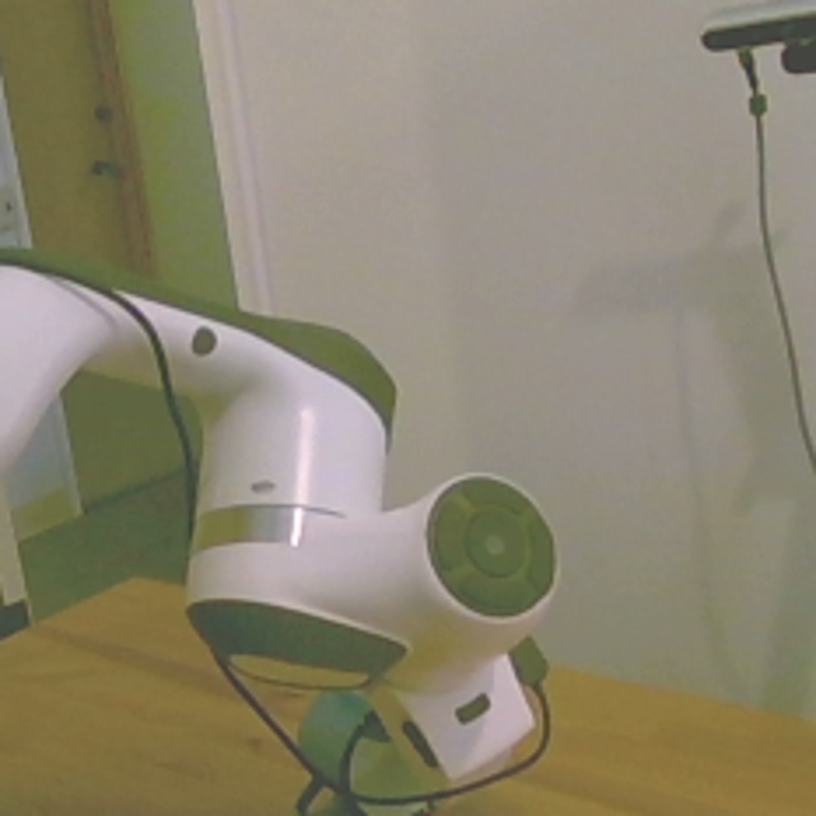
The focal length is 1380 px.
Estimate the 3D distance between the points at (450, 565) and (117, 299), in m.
0.19
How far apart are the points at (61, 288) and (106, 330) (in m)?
0.03
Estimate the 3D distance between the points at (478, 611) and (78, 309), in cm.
22.3
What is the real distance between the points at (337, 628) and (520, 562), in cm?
9.1
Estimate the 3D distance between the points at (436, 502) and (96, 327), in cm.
17.5
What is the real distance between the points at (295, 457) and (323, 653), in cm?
9.5
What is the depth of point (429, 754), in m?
0.76
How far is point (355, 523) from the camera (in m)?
0.65
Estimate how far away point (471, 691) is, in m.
0.76
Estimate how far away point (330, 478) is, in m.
0.67
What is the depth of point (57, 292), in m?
0.58
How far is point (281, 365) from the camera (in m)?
0.68
